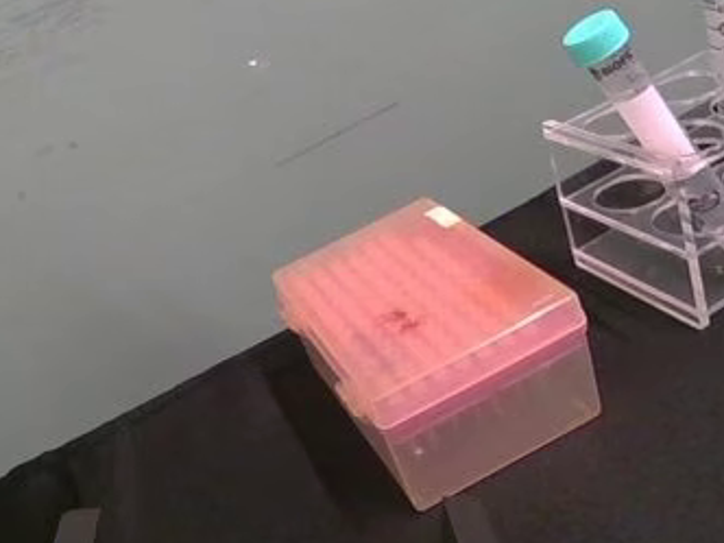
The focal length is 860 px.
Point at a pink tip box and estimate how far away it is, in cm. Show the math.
Position in the image: (445, 343)
Edges: (339, 397), (553, 279)
Size in the image = sqrt((553 - 339)^2 + (397 - 279)^2) = 244 px
Real size ≈ 8.8 cm
Distance from the camera = focal length * real size / size in the image = 860 * 8.8 / 244 = 31.0 cm
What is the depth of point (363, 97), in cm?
73.2
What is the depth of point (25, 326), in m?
0.706
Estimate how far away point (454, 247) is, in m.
0.353
